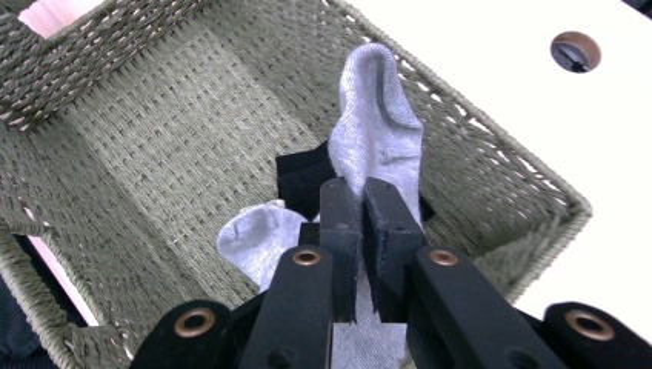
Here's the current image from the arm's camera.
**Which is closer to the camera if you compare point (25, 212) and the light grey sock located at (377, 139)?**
the light grey sock located at (377, 139)

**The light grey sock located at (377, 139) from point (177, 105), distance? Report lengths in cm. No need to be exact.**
26 centimetres

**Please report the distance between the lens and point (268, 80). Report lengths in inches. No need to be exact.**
13 inches

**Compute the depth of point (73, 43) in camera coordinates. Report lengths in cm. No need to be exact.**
29 centimetres

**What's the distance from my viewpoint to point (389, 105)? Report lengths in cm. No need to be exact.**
14 centimetres

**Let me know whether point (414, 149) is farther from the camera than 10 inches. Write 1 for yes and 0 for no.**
0

